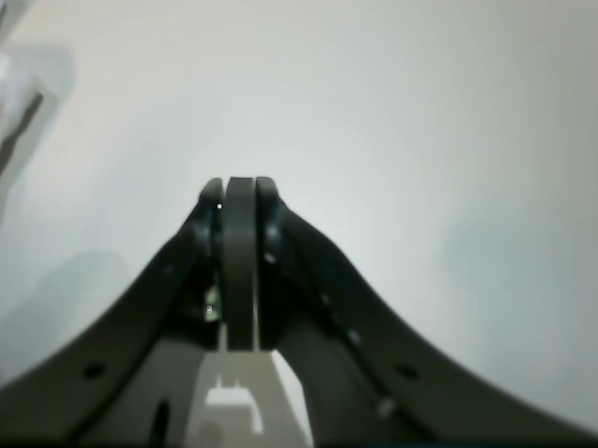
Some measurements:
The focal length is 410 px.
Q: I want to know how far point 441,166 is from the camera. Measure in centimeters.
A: 22 cm
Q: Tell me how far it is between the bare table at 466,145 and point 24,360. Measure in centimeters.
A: 25 cm
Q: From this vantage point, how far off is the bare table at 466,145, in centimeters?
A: 23 cm
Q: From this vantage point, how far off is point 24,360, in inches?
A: 7 in
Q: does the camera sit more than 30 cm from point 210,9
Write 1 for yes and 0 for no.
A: 0
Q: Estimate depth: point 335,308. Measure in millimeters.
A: 70 mm
